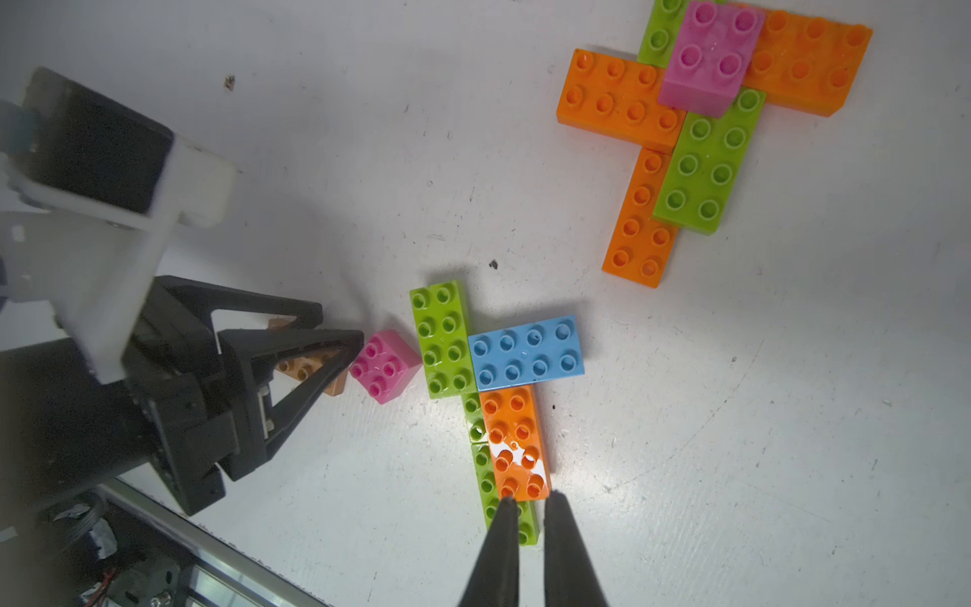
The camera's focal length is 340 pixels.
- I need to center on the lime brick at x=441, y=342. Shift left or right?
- Left
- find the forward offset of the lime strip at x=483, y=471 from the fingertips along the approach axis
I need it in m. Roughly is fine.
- ~0.08 m
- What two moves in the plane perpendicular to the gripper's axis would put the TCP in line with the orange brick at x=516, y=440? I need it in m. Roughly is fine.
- Right by 0.01 m and down by 0.06 m
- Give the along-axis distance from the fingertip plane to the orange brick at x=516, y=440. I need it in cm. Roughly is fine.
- ~8 cm
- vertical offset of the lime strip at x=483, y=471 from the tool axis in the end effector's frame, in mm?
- Down by 88 mm
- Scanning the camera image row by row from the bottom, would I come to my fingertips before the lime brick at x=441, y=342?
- Yes
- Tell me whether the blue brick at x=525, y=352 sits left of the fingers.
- No
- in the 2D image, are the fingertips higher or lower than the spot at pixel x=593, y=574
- Higher
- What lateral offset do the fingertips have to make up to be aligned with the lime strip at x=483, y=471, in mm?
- Left by 13 mm
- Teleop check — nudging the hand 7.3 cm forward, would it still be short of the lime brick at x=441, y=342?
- Yes
